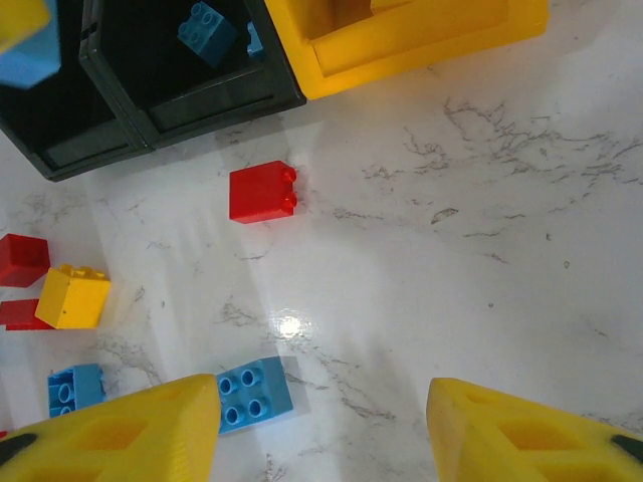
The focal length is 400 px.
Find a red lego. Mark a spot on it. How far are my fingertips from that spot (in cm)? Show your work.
Where the fingertips would meet: at (323, 396), depth ≈ 9.3 cm
Red lego: at (262, 195), depth ≈ 23.9 cm
Forward = object depth - fingertip depth = 23.9 - 9.3 = 14.6 cm
Right of the fingertips ≈ -3.6 cm
Down from the fingertips ≈ -6.6 cm
Total distance = sqrt(forward^2 + right^2 + down^2) = sqrt(14.6^2 + (-3.6)^2 + (-6.6)^2) = 16.4 cm
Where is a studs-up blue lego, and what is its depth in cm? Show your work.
Pixel: (253, 391)
Edge pixels: (240, 367), (258, 421)
Apparent size = sqrt((258 - 240)^2 + (421 - 367)^2) = 57 px
Physical size ≈ 3.0 cm
Depth = focal length * physical size / apparent size = 400 * 3.0 / 57 = 21.1 cm
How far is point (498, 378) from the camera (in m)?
0.18
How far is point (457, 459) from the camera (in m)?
0.07
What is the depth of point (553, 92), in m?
0.19
